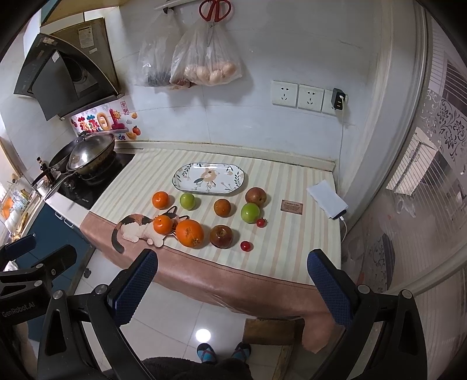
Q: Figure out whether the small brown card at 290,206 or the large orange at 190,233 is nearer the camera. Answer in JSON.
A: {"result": "large orange"}
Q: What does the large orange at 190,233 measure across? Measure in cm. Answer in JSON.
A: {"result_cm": 8.5}
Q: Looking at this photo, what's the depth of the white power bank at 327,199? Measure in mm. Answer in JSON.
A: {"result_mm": 572}
